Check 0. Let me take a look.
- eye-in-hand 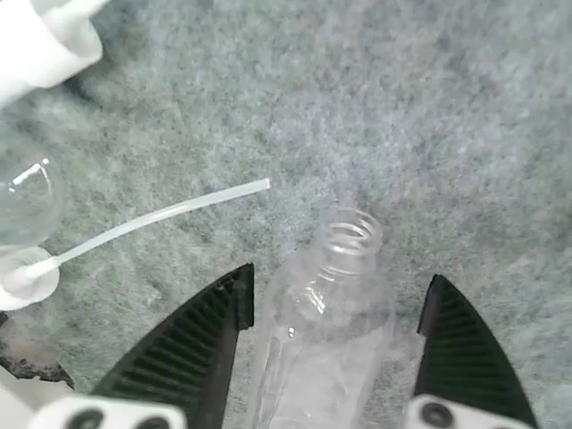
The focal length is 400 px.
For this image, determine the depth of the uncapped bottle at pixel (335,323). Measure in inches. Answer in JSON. {"value_in": 6.1}
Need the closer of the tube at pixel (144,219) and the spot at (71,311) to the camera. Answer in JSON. {"value": "tube at pixel (144,219)"}
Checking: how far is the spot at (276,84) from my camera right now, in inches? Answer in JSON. {"value_in": 4.8}
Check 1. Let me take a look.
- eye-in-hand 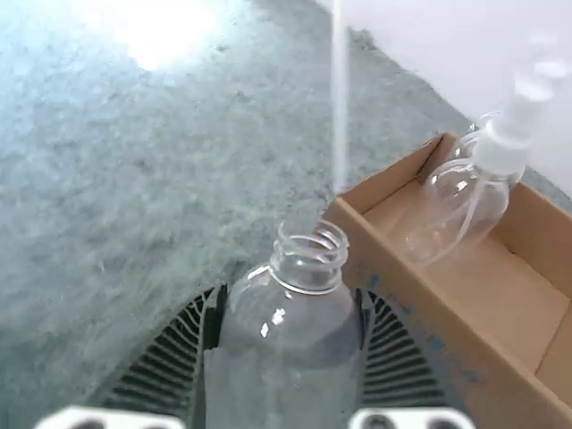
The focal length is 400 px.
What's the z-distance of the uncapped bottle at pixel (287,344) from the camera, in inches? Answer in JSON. {"value_in": 4.4}
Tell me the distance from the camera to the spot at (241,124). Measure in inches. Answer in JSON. {"value_in": 15.3}
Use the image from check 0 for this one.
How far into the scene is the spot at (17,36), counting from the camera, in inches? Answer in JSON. {"value_in": 4.1}
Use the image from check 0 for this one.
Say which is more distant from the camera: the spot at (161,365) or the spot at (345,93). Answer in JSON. {"value": "spot at (345,93)"}
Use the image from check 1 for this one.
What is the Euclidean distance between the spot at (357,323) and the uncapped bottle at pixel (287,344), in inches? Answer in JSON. {"value_in": 0.9}
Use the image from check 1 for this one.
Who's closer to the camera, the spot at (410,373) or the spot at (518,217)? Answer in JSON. {"value": "spot at (410,373)"}
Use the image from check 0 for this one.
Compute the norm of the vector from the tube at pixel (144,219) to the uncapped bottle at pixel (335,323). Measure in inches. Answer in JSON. {"value_in": 3.2}
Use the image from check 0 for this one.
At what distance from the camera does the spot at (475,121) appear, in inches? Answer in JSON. {"value_in": 4.8}
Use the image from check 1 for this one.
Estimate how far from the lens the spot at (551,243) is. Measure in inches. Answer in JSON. {"value_in": 13.2}
